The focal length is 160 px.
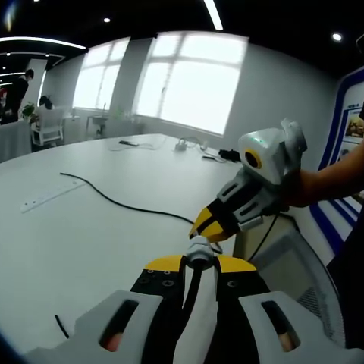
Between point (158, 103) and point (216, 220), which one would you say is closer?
point (216, 220)

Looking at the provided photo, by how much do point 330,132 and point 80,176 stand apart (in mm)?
2600

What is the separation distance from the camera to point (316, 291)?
140 mm

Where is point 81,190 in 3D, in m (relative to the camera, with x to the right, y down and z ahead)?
(-0.374, 0.030, 0.510)

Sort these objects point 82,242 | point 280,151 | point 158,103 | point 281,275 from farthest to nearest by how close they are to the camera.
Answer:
point 158,103
point 82,242
point 281,275
point 280,151

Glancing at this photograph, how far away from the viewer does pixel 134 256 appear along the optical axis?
328 mm

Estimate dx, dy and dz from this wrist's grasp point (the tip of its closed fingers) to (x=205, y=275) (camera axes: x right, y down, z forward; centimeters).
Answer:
(3.3, 15.1, 20.2)

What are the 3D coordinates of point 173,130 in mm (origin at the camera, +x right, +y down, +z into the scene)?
(-157, -855, 2594)

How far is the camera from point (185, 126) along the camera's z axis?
2.487 meters

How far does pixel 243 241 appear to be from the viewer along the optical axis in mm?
1649

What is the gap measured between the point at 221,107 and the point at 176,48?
148.1cm

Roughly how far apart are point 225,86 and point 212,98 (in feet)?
0.941

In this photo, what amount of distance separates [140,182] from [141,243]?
0.356 m

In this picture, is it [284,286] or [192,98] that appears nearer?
[284,286]

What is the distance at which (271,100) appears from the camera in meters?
1.833

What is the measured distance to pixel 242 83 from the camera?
193.1 centimetres

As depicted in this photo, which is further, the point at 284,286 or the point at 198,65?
the point at 198,65

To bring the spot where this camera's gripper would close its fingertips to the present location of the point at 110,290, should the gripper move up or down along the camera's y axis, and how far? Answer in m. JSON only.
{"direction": "down", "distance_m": 0.143}

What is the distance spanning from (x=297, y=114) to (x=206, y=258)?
250.8 centimetres

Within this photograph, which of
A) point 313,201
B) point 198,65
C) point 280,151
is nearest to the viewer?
point 280,151

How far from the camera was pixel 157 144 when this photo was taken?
148.7 centimetres

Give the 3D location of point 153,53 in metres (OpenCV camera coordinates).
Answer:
(-0.634, -2.488, 2.352)

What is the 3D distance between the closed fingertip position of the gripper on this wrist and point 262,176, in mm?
133

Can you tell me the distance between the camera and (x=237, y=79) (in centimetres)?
197.4

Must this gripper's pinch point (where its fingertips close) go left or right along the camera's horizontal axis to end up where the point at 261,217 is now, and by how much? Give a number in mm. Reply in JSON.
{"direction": "right", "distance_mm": 85}

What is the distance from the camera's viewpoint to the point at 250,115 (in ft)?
6.650

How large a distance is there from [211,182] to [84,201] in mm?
642
